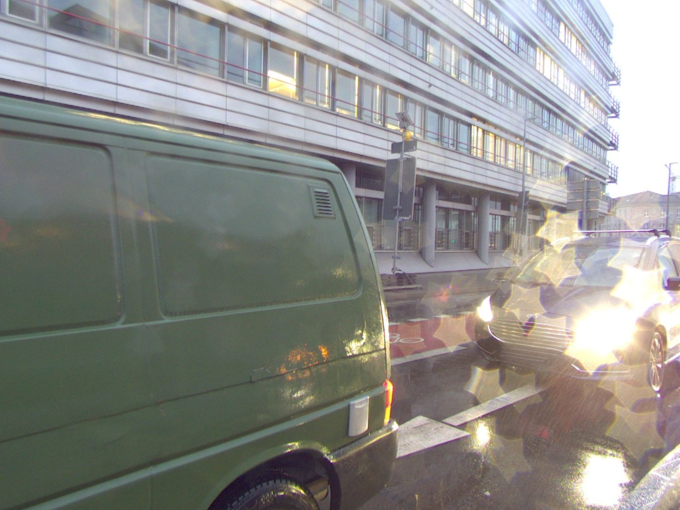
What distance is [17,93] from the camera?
4.02 ft

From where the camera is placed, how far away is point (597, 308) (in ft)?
16.6

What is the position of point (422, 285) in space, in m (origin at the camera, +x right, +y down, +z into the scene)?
(2.78, 0.98, 16.03)

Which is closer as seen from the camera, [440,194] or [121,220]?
[121,220]

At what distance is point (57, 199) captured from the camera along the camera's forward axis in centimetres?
112

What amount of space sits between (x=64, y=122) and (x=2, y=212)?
302 mm

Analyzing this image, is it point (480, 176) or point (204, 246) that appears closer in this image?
point (204, 246)

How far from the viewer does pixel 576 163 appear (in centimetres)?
3669

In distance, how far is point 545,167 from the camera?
3755 centimetres

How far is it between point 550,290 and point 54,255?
17.8ft

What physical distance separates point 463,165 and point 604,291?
59.2ft

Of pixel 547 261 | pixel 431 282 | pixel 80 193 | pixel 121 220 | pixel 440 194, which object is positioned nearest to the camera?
pixel 80 193

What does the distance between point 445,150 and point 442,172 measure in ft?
3.26

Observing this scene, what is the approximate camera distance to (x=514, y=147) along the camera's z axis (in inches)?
1120

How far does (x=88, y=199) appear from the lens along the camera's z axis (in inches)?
45.9

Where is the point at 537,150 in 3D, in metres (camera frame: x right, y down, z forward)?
(12.61, -6.47, 30.68)

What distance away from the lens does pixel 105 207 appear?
4.32ft

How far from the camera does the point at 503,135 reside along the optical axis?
87.7 ft

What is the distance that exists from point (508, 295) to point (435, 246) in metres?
16.3

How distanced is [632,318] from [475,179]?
1969 centimetres

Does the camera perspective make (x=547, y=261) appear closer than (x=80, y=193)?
No

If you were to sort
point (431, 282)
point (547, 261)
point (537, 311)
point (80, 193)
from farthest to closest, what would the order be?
point (431, 282)
point (547, 261)
point (537, 311)
point (80, 193)

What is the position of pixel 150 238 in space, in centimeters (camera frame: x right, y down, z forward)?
(-60, -5, 139)
